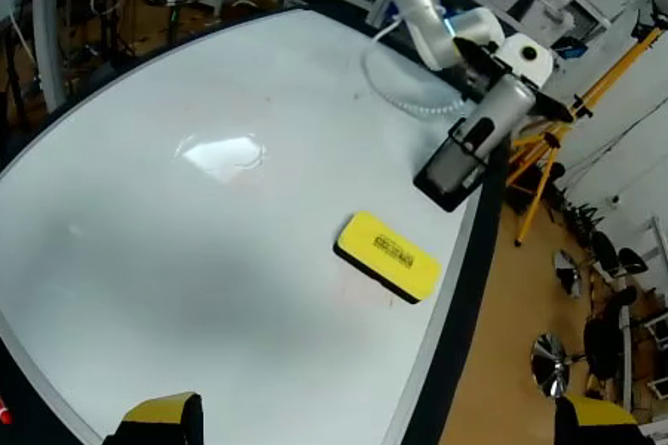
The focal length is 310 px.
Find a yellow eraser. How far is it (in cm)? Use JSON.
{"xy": [379, 251], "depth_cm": 31.6}
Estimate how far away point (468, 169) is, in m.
0.38
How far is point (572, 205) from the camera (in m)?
2.44
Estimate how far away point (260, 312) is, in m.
0.26
